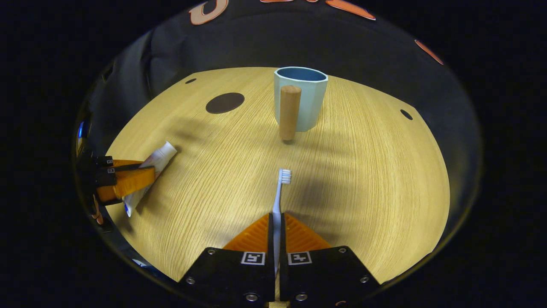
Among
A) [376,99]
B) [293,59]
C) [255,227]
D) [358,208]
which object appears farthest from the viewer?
[293,59]

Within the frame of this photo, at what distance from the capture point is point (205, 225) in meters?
0.13

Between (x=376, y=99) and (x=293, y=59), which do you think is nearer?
(x=376, y=99)

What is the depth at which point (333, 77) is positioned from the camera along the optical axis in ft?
1.22

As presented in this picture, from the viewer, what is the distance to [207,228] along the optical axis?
131 mm

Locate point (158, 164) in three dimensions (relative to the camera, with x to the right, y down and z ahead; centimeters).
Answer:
(-18.5, 1.1, 15.8)

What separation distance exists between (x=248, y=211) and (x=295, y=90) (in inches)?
6.27

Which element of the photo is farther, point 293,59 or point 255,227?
point 293,59

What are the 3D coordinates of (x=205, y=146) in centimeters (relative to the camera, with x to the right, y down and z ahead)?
(-11.4, -2.2, 20.3)

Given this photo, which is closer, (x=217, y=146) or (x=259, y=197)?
(x=259, y=197)

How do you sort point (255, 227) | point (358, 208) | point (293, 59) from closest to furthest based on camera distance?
point (255, 227)
point (358, 208)
point (293, 59)

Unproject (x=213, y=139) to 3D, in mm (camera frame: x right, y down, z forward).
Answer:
(-103, -34, 210)

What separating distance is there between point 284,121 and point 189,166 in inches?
6.26

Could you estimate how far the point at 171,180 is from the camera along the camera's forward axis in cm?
16.6

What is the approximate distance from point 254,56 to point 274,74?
1.323 feet

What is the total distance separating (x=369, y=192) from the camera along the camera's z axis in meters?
0.15

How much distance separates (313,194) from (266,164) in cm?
7.5

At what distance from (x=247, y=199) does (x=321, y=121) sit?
193mm

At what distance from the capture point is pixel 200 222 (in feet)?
0.44

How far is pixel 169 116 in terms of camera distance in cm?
26.7

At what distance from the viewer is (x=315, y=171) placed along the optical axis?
17.3 centimetres

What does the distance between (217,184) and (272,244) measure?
0.11 m

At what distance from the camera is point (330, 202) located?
5.84 inches
